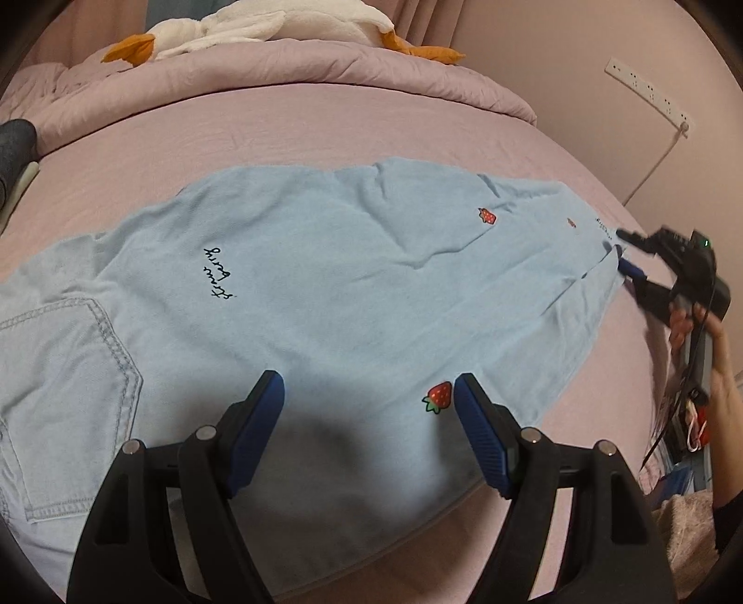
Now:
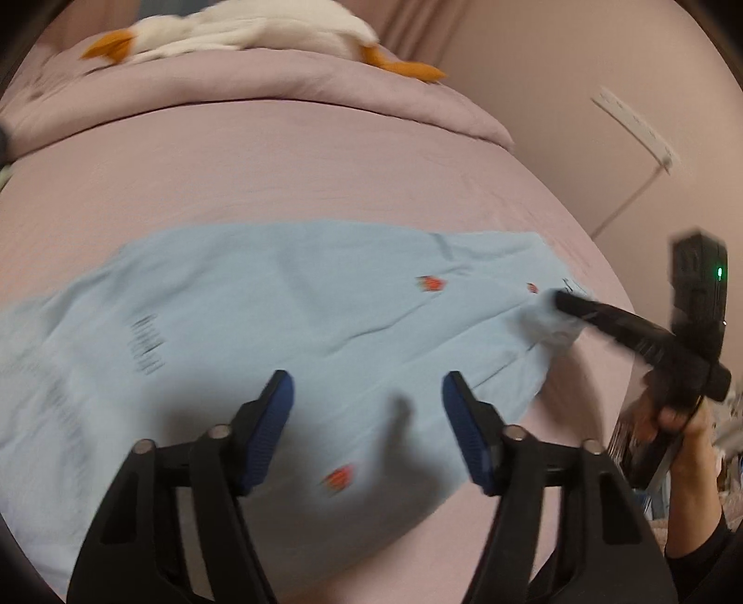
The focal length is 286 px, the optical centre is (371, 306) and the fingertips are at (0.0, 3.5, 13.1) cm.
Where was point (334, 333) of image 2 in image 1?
[418, 252]
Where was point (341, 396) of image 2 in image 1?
[432, 310]
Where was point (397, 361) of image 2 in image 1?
[475, 281]
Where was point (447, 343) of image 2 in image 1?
[514, 269]
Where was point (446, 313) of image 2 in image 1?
[507, 242]
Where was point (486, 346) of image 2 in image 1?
[547, 274]
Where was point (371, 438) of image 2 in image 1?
[463, 355]
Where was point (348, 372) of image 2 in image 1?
[436, 288]
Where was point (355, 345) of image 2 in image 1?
[437, 263]
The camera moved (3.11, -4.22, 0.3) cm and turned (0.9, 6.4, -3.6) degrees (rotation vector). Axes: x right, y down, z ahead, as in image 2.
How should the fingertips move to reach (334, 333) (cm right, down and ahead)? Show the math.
Match in image 1: (418, 252)
Lens distortion: small
With the camera's turn undone = (418, 252) rotated by (-0.9, -6.4, 3.6) degrees = (389, 259)
Parallax in y = 259 - 333 = -74 px
Pixels from centre = 259 - 306 = -47 px
Depth = (focal length · move down - pixels from centre · move ahead) / parallax = (286 · (-4.22) - (-47) · 0.3) / (-74) = (-1206.92 - (-14.1)) / (-74) = -1192.82 / (-74) = 16.1 cm
Right of the camera = (x - centre x) · depth / focal length = (334 - 371) · 16.1 / 286 = -2.1 cm
Down from the camera = (y - centre y) · depth / focal length = (333 - 306) · 16.1 / 286 = 1.5 cm
From the fingertips = (right, down, depth) - fingertips = (-2.1, 1.5, 16.1) - (0.0, 3.5, 13.1) = (-2.1, -2.0, 3.0) cm
Would closing now pinch that exact spot? no
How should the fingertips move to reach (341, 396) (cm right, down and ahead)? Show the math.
Match in image 1: (432, 310)
Lens distortion: small
With the camera's turn undone = (432, 310) rotated by (-0.9, -6.4, 3.6) degrees = (399, 317)
Parallax in y = 317 - 396 = -79 px
Pixels from centre = 317 - 306 = 11 px
Depth = (focal length · move down - pixels from centre · move ahead) / parallax = (286 · (-4.22) - 11 · 0.3) / (-79) = (-1206.92 - 3.3) / (-79) = -1210.22 / (-79) = 15.3 cm
Right of the camera ≈ -1.7 cm
Down from the camera ≈ 5.0 cm
From the fingertips = (right, down, depth) - fingertips = (-1.7, 5.0, 15.3) - (0.0, 3.5, 13.1) = (-1.7, 1.5, 2.2) cm
Would closing now pinch that exact spot? no
